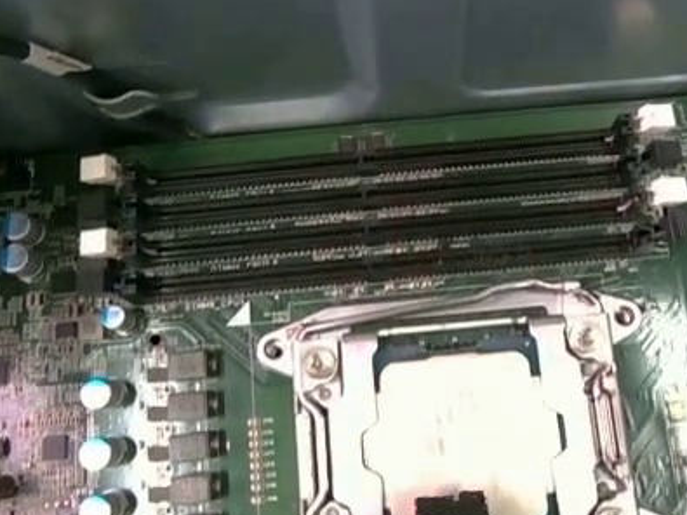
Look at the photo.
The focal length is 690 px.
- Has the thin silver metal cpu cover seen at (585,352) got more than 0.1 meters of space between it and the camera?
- yes
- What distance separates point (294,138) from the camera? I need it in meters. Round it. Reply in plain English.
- 0.20 meters from the camera.
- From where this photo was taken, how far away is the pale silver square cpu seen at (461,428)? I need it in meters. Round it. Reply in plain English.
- That's 0.17 meters.
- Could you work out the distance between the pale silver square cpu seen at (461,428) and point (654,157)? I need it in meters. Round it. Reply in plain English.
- Estimated: 0.09 meters.
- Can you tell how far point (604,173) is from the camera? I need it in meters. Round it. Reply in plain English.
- It's about 0.18 meters away.
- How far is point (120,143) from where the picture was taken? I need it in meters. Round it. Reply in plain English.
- I'd say 0.21 meters.
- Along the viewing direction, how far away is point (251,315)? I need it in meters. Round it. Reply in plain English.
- Close to 0.19 meters.
